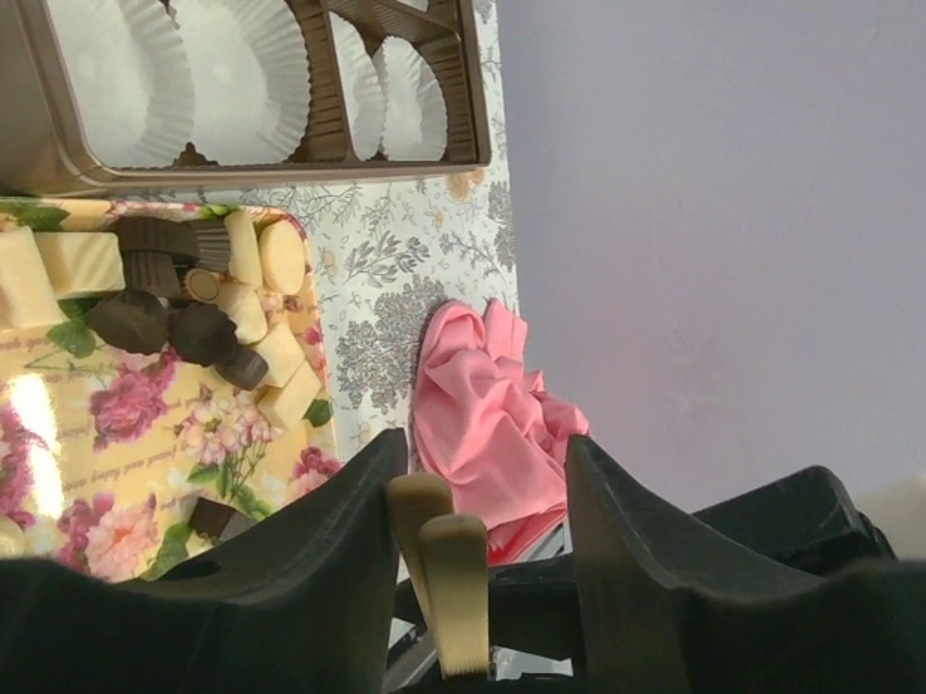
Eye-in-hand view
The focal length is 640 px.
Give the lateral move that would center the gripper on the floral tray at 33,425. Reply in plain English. Looks like 0.176 meters to the left.
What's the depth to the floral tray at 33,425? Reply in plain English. About 0.242 meters from the camera.
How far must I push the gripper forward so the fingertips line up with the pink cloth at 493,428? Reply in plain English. 0.194 meters more.
